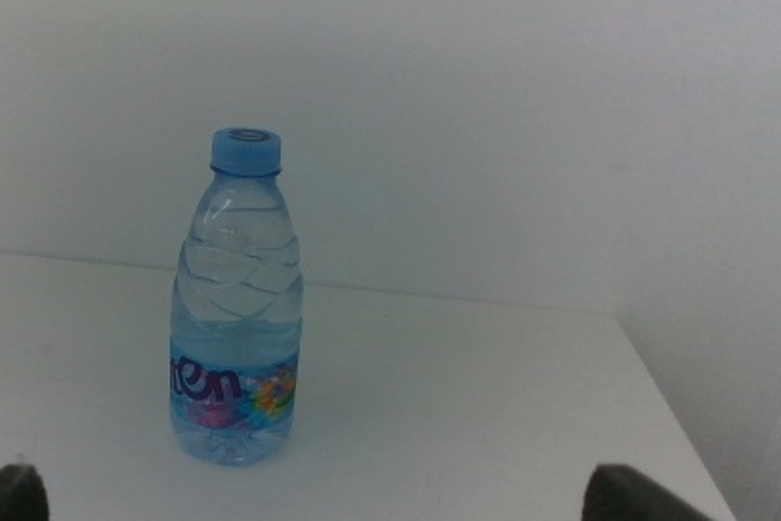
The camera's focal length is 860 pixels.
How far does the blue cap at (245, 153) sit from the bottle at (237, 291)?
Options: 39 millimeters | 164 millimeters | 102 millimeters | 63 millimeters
63 millimeters
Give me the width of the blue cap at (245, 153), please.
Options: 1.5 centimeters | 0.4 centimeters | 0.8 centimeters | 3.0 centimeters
3.0 centimeters
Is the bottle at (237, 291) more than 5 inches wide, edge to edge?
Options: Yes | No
No
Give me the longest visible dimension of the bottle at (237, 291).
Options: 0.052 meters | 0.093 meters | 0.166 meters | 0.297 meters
0.166 meters
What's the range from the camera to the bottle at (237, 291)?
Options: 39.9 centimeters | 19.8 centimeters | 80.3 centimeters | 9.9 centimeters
39.9 centimeters
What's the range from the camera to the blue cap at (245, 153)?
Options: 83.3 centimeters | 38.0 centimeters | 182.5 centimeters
38.0 centimeters
